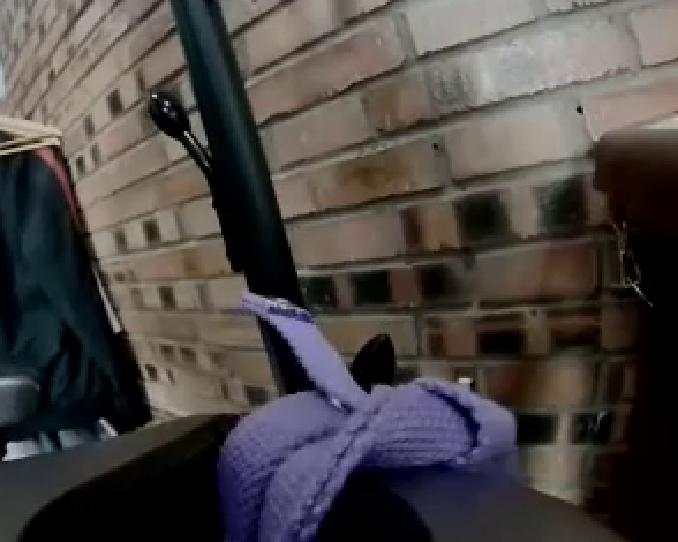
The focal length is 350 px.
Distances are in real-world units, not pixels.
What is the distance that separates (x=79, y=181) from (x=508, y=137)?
0.770 metres

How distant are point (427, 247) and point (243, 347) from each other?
0.326 meters

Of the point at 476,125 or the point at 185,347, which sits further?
the point at 185,347

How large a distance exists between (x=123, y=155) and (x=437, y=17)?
0.528 m

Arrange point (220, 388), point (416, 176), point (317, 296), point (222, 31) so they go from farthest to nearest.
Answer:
point (220, 388) → point (317, 296) → point (416, 176) → point (222, 31)

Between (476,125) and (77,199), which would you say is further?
(77,199)

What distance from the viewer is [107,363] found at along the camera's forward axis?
0.634 metres

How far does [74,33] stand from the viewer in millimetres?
463

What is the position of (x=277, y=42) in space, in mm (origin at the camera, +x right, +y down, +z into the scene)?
(-58, -261, 346)

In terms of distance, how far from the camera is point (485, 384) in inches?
15.53

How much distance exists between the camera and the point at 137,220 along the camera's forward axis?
548 millimetres

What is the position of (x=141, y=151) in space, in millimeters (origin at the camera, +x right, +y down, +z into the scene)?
(-319, -198, 488)

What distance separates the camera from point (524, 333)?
0.359m

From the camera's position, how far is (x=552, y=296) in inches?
13.23

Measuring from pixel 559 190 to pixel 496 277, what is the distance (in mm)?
100

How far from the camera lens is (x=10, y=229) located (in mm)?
512

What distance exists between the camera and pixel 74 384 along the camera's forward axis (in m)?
0.603

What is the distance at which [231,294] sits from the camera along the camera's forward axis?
0.506 m

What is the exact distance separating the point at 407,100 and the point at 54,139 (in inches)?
29.36

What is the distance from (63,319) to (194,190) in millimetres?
437

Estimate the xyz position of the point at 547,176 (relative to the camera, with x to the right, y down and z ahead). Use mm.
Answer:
(191, -79, 302)

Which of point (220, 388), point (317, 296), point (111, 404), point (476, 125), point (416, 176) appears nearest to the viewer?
point (476, 125)
